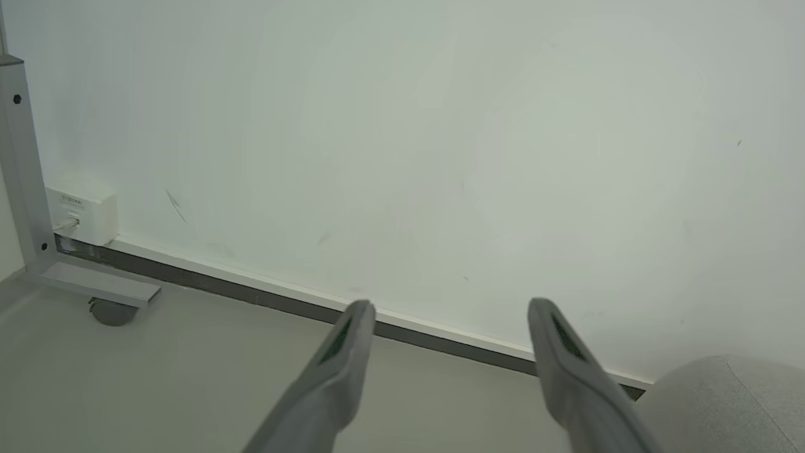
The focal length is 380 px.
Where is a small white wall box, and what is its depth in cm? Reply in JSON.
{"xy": [82, 202], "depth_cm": 61.6}
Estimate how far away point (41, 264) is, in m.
0.57
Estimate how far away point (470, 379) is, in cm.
83.1
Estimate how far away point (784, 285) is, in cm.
77.4
